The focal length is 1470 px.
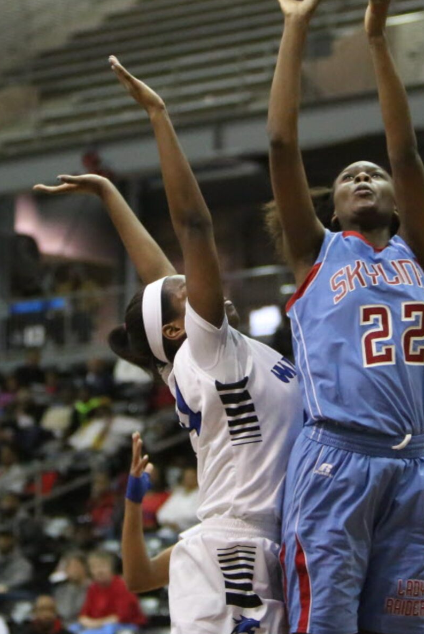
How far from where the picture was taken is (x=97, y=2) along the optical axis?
2454cm

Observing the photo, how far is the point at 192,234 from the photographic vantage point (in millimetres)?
3648

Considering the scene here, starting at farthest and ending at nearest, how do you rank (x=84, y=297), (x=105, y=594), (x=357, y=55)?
(x=84, y=297), (x=357, y=55), (x=105, y=594)

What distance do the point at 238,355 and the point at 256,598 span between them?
60 cm

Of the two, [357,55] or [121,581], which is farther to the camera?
[357,55]

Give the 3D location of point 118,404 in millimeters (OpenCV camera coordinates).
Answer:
(-1067, 990, 16769)

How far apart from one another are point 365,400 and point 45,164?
49.2 ft

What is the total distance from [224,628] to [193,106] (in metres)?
14.5

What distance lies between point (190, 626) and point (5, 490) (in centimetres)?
1205

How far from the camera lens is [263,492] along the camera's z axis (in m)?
3.72

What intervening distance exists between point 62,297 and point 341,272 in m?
16.4

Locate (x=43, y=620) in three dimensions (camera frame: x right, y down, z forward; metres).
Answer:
(-1.13, 2.03, 9.89)

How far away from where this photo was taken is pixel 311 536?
11.4ft

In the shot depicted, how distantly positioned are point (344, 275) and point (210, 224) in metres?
0.36

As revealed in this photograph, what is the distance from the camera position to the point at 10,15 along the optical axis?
78.7ft

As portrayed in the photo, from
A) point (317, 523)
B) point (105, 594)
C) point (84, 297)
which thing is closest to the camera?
point (317, 523)

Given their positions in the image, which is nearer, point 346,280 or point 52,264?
point 346,280

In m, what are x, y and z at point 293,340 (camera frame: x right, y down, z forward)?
(0.21, 0.06, 3.81)

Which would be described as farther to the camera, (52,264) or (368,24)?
(52,264)

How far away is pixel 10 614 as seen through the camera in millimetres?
11992

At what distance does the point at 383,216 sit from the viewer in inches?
150

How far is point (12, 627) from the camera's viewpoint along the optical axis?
11234mm

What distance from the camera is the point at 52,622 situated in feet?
32.4
